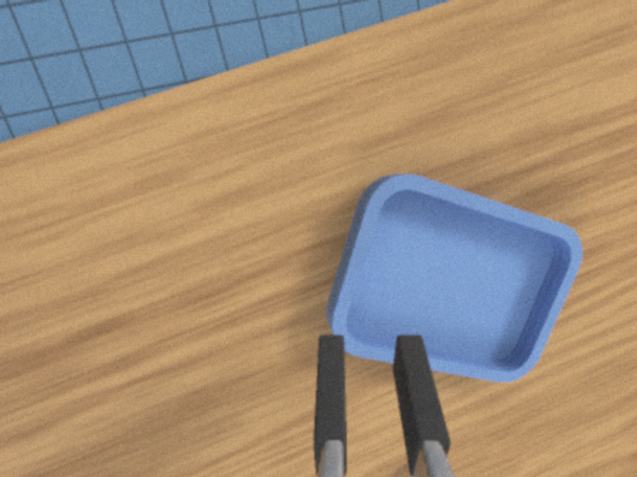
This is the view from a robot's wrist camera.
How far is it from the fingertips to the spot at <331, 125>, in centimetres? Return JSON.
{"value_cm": 8.6}
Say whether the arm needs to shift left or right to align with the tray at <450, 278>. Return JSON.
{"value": "right"}
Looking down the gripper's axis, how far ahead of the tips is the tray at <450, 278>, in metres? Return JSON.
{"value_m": 0.051}
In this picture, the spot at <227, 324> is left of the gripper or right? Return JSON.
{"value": "left"}
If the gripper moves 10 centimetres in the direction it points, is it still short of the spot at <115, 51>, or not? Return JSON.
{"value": false}
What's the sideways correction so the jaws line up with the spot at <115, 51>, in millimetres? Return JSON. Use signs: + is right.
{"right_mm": -85}
